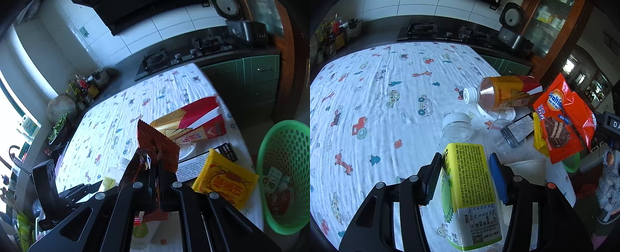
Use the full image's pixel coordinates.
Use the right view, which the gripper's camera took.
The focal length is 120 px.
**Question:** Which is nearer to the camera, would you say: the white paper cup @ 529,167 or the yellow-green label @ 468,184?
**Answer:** the yellow-green label

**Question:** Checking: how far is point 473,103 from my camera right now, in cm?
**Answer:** 21 centimetres

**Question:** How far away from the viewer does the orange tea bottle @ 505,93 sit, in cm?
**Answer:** 20 centimetres

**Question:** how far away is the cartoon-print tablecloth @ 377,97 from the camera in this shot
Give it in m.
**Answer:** 0.19 metres

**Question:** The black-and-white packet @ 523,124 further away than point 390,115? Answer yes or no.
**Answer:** yes

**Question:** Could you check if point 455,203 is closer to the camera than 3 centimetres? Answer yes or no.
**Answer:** no

